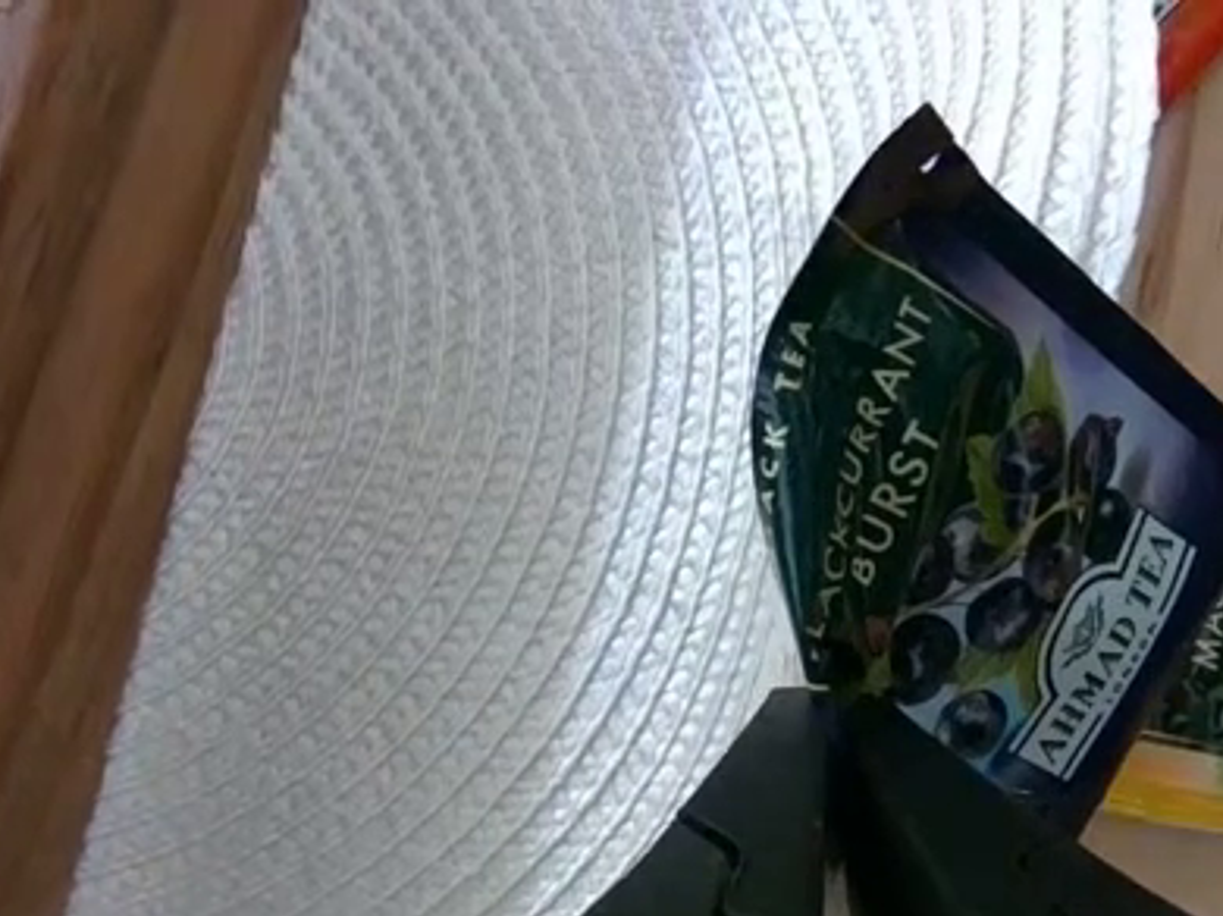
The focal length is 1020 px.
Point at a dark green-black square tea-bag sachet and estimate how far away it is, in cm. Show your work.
Position in the image: (1005, 534)
Endpoints: (853, 691), (1097, 292)
Size in pixels = sqrt((1097 - 853)^2 + (691 - 292)^2) = 468 px
Real size ≈ 4.9 cm
Depth = focal length * real size / size in pixels = 1020 * 4.9 / 468 = 10.7 cm
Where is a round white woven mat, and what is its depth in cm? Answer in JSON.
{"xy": [475, 472], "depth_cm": 16.1}
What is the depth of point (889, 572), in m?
0.105
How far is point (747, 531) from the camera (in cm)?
15.8
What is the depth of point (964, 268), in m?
0.098
